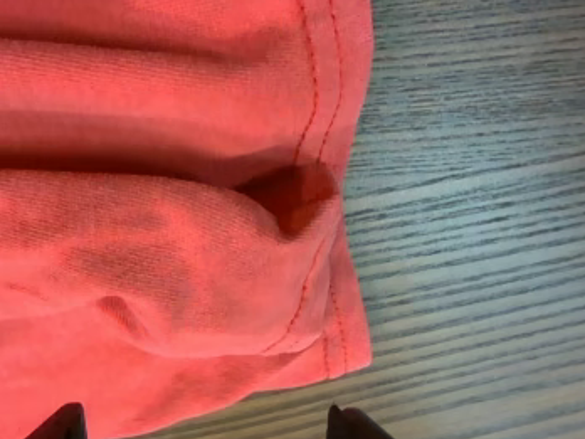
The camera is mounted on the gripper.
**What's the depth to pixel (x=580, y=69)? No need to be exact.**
about 16 centimeters

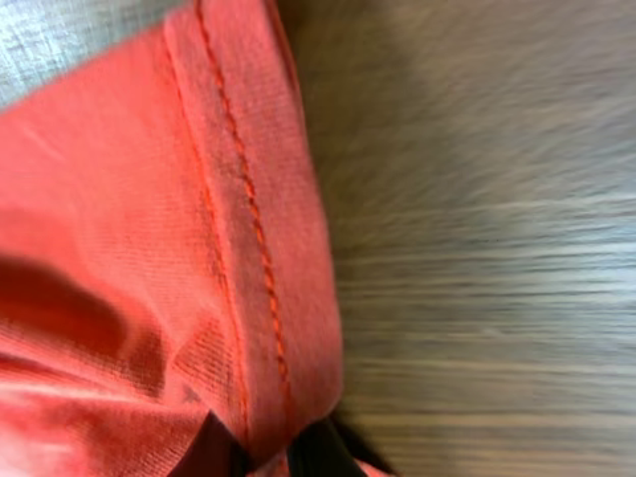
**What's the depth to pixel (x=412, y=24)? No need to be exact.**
about 7 centimeters

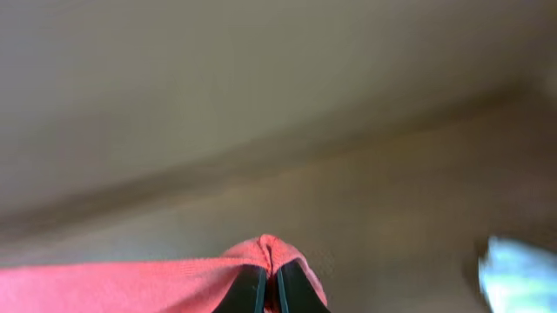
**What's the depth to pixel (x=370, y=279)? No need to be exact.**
about 40 centimeters

